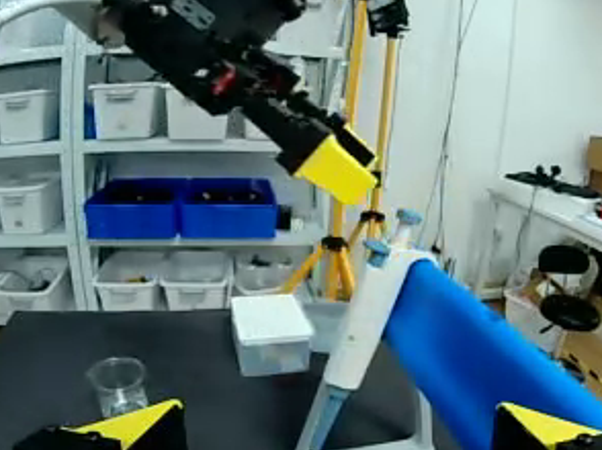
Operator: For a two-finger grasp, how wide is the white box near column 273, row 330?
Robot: 10.8 cm.
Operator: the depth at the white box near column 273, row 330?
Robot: 59.0 cm.
